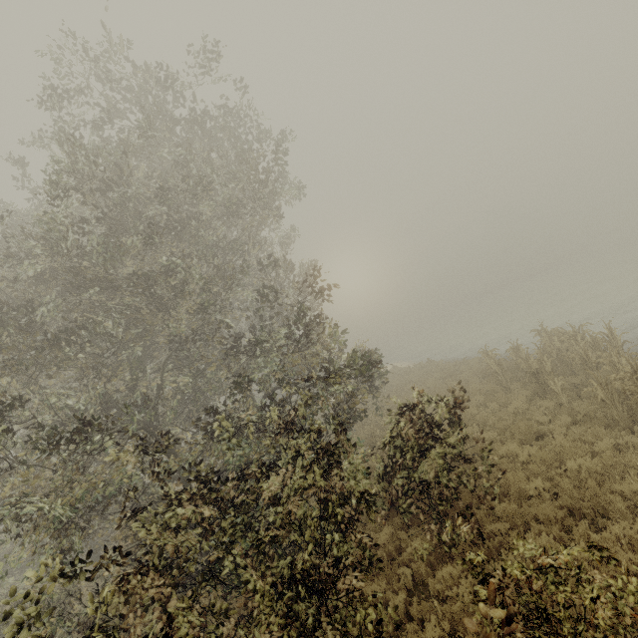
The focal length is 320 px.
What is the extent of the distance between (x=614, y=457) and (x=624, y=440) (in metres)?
0.49

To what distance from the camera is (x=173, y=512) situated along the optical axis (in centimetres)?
413

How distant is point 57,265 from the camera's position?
20.8 feet

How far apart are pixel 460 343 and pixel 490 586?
31.7 m

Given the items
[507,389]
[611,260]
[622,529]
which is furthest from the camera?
[611,260]

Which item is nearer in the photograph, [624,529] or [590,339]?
[624,529]

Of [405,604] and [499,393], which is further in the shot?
[499,393]

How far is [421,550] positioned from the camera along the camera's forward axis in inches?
278

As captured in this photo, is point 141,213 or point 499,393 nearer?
point 141,213

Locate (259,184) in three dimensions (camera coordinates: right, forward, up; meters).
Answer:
(-1.89, 10.16, 4.27)

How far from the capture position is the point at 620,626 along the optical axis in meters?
2.80

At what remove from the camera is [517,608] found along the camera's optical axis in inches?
125

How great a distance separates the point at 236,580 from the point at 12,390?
19.4 ft

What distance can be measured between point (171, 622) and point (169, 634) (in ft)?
0.64

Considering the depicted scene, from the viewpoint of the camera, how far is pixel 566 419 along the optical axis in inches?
383

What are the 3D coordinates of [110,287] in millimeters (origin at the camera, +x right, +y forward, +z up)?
(-4902, 7488, 737)

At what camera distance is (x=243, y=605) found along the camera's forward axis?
4.58m

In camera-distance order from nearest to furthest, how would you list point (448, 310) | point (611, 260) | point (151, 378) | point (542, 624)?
point (542, 624)
point (151, 378)
point (611, 260)
point (448, 310)

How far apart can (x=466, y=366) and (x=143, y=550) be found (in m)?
19.3

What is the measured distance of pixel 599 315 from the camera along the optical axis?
66.2 feet

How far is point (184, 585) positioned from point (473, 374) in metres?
17.3

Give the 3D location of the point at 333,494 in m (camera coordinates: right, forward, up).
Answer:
(0.23, 5.11, -2.82)
